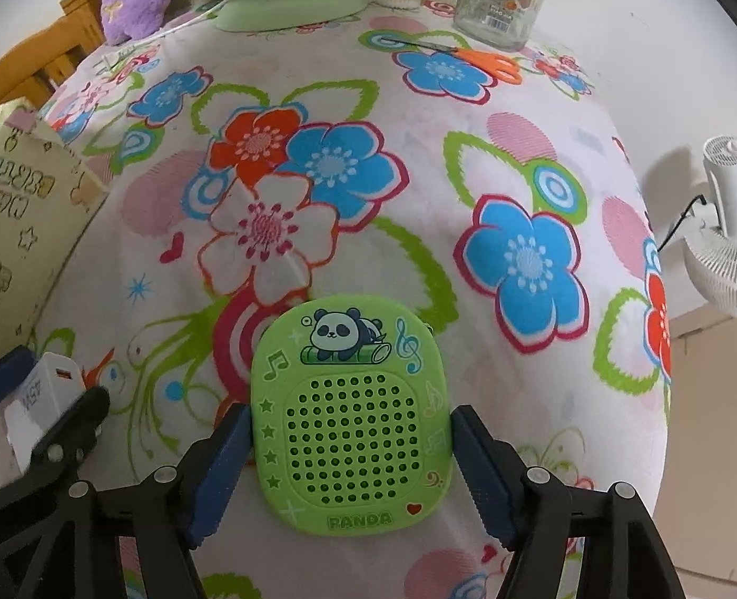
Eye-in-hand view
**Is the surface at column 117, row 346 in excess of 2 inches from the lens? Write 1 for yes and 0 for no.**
1

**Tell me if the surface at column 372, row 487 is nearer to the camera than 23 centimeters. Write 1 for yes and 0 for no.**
1

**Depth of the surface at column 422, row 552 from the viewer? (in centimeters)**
10

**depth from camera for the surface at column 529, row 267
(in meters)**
0.15

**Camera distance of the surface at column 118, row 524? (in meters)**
0.05

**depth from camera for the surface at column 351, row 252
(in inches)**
6

